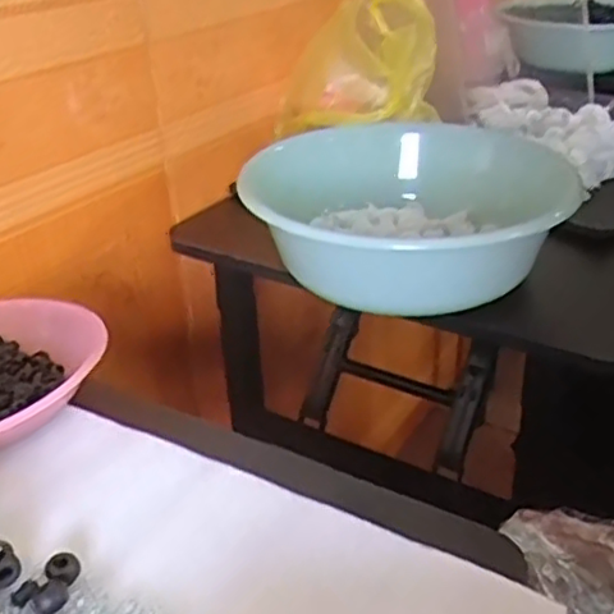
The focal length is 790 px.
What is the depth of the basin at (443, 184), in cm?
70.9
